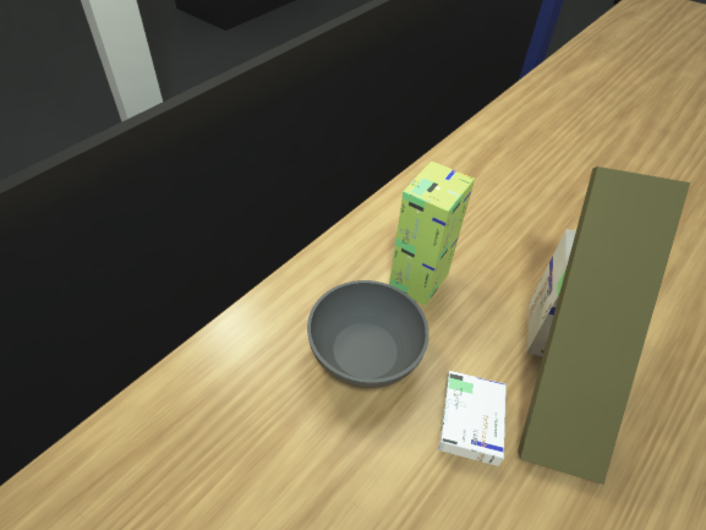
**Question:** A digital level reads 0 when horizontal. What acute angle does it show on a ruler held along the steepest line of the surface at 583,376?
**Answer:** 47°

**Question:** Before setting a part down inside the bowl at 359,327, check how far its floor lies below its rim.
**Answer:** 41 mm

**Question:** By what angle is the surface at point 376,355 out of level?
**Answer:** 0°

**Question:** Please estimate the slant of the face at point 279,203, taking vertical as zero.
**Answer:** 0°

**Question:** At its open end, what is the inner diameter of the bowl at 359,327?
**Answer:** 109 mm

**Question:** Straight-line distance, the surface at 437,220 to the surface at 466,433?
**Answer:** 189 mm

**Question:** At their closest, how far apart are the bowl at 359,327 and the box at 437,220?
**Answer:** 29 mm

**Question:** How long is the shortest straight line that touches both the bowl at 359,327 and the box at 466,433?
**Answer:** 30 mm

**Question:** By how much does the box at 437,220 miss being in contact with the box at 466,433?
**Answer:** 89 mm

